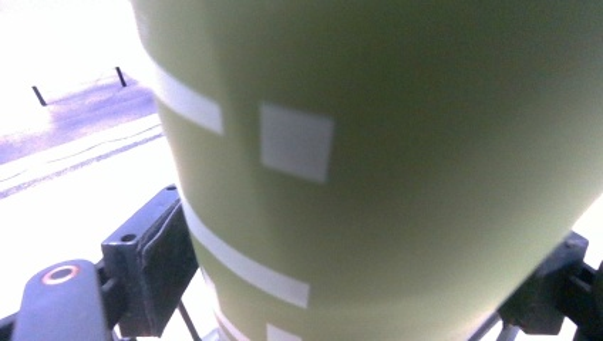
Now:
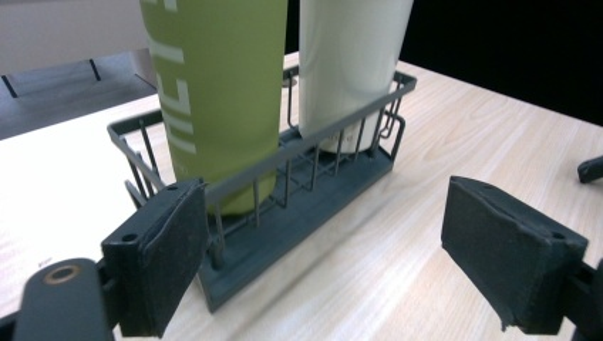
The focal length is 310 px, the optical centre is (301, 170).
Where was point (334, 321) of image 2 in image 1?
out of view
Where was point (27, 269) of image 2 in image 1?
out of view
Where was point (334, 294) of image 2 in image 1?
out of view
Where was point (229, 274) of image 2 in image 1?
out of view
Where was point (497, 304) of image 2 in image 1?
on the gripper
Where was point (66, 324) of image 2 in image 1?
on the gripper
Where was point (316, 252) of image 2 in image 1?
out of view
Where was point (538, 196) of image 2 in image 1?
out of view
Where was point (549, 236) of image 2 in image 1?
on the gripper
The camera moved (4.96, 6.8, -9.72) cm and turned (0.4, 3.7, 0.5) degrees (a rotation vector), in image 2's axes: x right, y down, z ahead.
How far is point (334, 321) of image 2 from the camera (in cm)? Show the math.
Match in image 1: out of view, so can't triangulate
Depth ≈ 20.6 cm
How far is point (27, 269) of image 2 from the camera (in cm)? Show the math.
Match in image 1: out of view, so can't triangulate
Depth ≈ 22.2 cm
